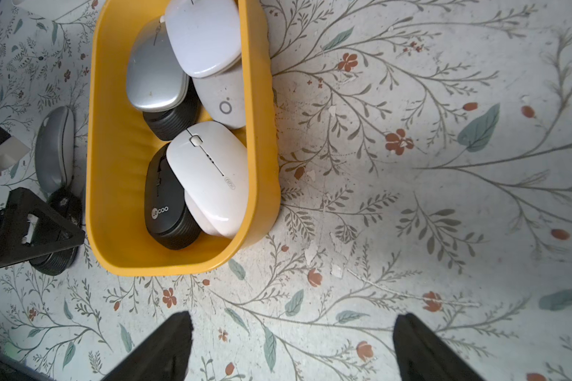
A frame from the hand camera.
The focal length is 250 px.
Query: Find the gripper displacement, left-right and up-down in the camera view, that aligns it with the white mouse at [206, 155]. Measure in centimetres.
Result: left by 7.0 cm and up by 2.2 cm
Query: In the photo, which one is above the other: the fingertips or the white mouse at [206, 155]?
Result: the white mouse at [206, 155]
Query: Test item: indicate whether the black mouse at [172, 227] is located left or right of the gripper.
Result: left
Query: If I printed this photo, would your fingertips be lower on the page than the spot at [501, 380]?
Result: no
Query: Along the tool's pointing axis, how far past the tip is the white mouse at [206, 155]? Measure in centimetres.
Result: 11.8 cm
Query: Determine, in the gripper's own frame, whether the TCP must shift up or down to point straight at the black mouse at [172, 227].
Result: down
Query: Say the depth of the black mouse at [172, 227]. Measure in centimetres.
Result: 21.3 cm
